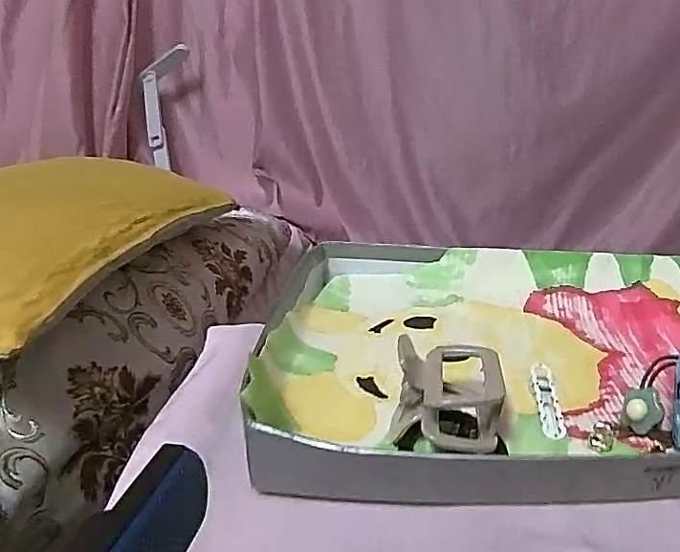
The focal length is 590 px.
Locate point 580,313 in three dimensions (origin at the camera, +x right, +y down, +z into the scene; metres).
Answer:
(0.175, 0.028, 0.406)

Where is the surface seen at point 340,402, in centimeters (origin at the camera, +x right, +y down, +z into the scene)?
(-0.1, 6.6, 30.5)

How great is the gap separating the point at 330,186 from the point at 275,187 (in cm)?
13.4

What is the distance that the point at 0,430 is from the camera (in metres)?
0.450

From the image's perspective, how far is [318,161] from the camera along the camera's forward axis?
139.3 cm

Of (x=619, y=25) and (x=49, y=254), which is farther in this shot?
(x=619, y=25)

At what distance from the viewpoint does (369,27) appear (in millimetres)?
1250

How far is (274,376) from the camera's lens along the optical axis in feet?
0.976

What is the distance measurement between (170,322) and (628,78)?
108.8cm

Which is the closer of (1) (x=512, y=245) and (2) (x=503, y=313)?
(2) (x=503, y=313)

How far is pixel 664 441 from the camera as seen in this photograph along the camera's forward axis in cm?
26.1

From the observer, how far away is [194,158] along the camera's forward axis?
142.0 centimetres

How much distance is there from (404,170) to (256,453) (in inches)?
46.23

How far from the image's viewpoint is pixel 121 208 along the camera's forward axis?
67.5cm

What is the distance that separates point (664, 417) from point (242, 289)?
2.416 feet

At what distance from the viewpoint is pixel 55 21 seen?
4.304 feet

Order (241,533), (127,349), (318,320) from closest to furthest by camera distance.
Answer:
(241,533) < (318,320) < (127,349)

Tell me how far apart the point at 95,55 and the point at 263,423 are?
143.0cm

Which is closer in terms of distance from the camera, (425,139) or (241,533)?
(241,533)

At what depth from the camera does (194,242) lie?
878mm

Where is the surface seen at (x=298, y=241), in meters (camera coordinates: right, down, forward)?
(-0.090, -0.073, 1.269)

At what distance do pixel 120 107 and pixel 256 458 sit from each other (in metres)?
1.291

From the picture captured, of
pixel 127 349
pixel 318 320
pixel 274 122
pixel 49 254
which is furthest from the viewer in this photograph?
pixel 274 122
